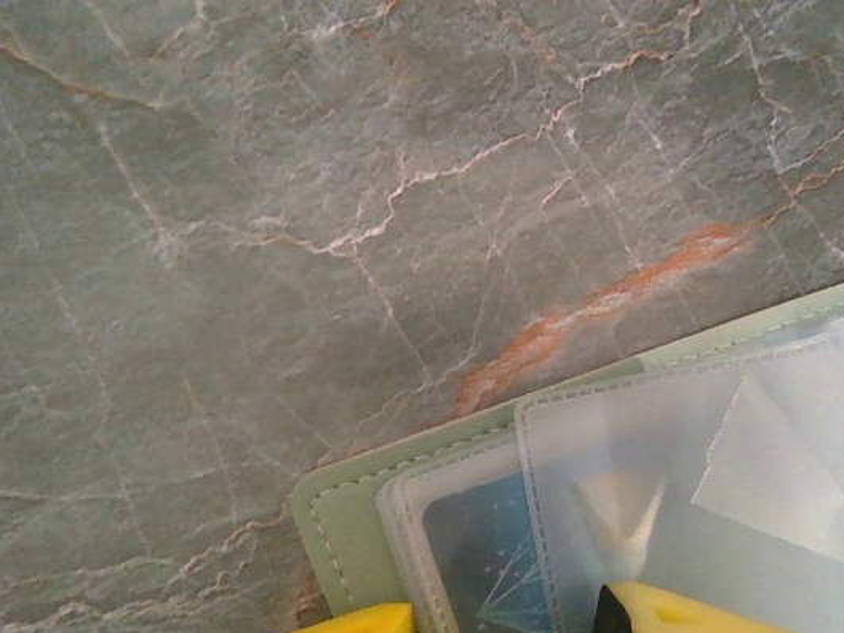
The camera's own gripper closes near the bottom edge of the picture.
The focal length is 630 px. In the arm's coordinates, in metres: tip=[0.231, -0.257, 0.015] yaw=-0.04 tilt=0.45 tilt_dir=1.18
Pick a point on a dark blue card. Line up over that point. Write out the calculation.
Dark blue card: at (494, 576)
Spot straight below the gripper: (506, 608)
Offset right in the image ≈ -0.002 m
Offset up in the image ≈ 0.005 m
Image right, in the arm's axes = (cos(yaw), sin(yaw)) = (cos(-0.04), sin(-0.04)) = (0.999, -0.040)
Image up, in the arm's axes = (-sin(yaw), cos(yaw)) = (0.040, 0.999)
Move = offset right * image right + offset up * image up = -0.002 * (0.999, -0.040) + 0.005 * (0.040, 0.999) = (-0.002, 0.005) m
Target = tip + move = (0.231, -0.257) + (-0.002, 0.005) = (0.229, -0.252) m
Distance to move = sqrt((-0.002)^2 + 0.005^2) = 0.005 m
Lined up before the move (within 0.02 m)? 0.005 < 0.02, so yes
